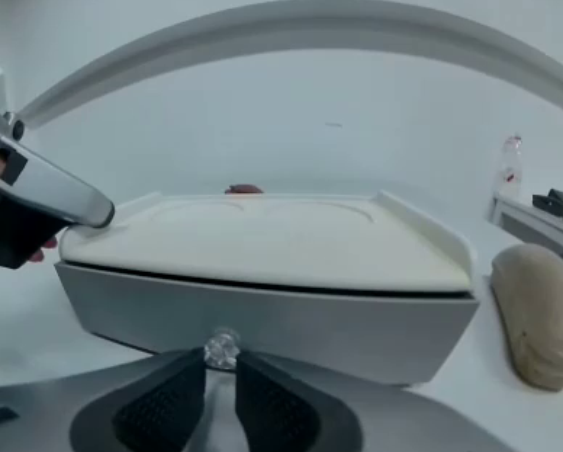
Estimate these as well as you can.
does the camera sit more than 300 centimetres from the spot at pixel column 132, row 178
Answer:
No.
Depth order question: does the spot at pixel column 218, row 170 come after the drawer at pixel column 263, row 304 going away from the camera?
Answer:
Yes.
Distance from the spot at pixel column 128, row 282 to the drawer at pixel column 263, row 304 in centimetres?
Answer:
7 centimetres.
